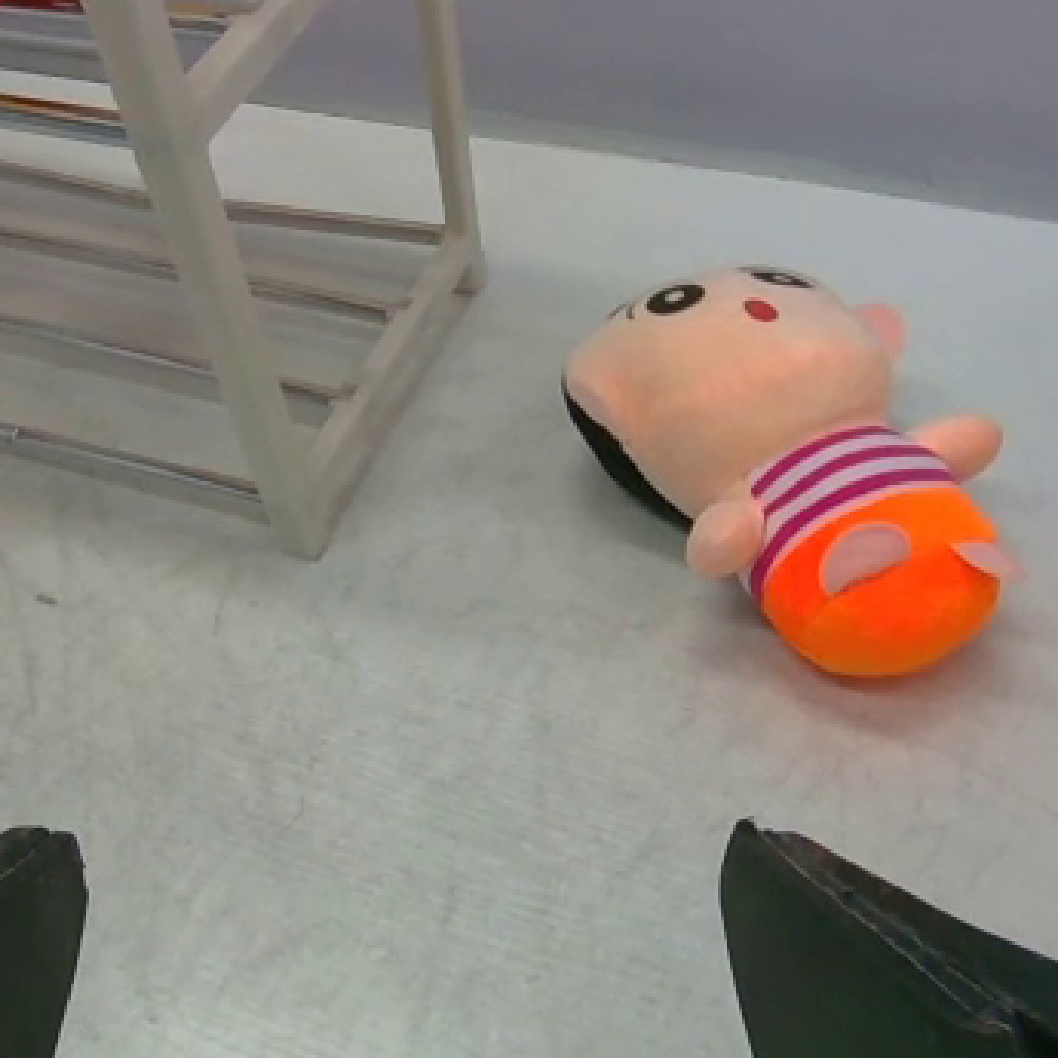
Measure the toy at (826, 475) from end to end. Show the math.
Actual size: about 16.4 cm
Edge pixels: (658, 288), (972, 637)
Size in the image = sqrt((972 - 658)^2 + (637 - 288)^2) = 469 px
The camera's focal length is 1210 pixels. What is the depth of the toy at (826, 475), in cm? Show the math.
Distance = focal length * actual size / size in the image = 1210 * 16.4 / 469 = 42.3 cm
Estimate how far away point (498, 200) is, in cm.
61.8
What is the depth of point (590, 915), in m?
0.399
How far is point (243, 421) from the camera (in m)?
0.444
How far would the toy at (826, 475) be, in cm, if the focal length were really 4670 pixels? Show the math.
Distance = focal length * actual size / size in the image = 4670 * 16.4 / 469 = 163.3 cm
